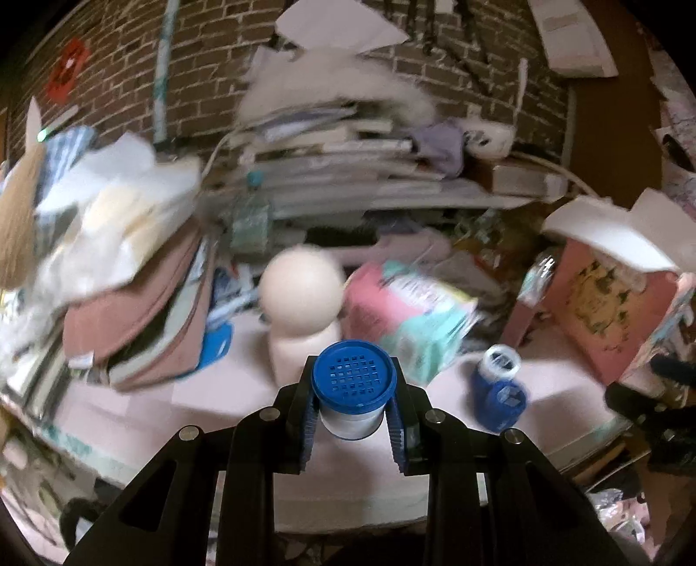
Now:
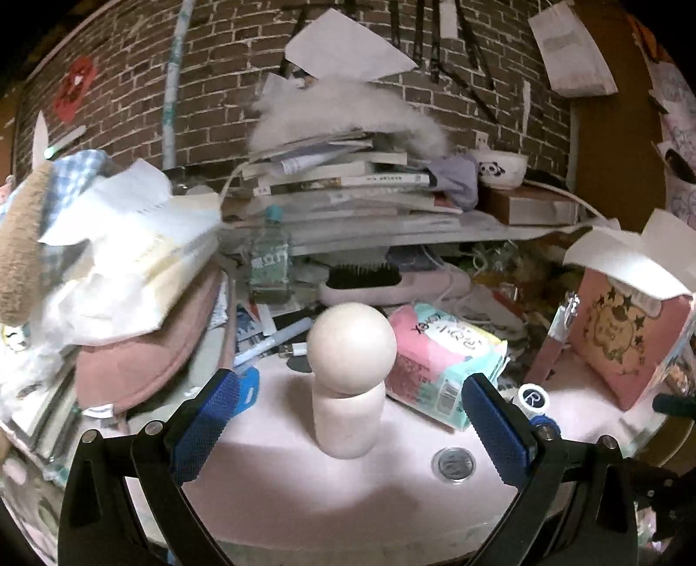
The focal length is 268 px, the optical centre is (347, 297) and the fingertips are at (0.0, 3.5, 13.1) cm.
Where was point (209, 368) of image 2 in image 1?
[181, 319]
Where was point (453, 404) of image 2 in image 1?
[411, 358]
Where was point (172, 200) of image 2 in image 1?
[155, 168]
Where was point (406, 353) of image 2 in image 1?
[365, 307]
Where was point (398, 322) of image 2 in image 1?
[362, 277]
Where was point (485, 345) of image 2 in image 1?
[448, 302]
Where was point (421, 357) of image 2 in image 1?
[379, 310]
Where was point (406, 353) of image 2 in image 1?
[366, 307]
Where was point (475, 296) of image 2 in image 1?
[455, 261]
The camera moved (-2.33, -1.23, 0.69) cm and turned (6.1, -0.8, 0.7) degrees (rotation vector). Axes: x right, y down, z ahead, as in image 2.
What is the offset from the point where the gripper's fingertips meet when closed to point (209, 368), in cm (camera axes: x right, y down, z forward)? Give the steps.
Same point in image 1: (181, 319)
Lens distortion: too large to triangulate
Depth by eye ≈ 15.1 cm
Right of the camera ≈ -8.9 cm
Down from the camera ≈ 4.6 cm
Offset = (right, down, depth) - fingertips = (-8.9, 4.6, 15.1) - (0.0, 3.5, 13.1) = (-8.9, 1.1, 2.0) cm
Between the fingers? no
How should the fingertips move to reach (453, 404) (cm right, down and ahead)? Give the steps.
Same point in image 1: (411, 358)
Lens distortion: too large to triangulate
Depth by eye ≈ 15.0 cm
Right of the camera ≈ 6.7 cm
Down from the camera ≈ 6.8 cm
Offset = (right, down, depth) - fingertips = (6.7, 6.8, 15.0) - (0.0, 3.5, 13.1) = (6.7, 3.3, 1.9) cm
Between the fingers? no
